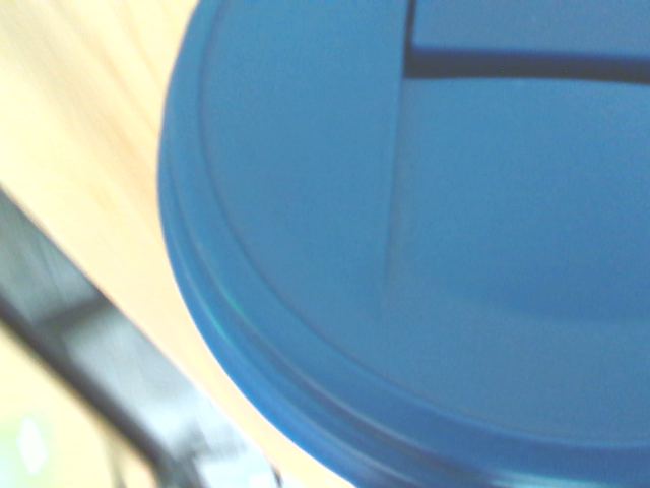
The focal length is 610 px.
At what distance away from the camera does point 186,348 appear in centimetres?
38.0

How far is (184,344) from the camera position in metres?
0.379

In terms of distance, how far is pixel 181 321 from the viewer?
1.235 ft
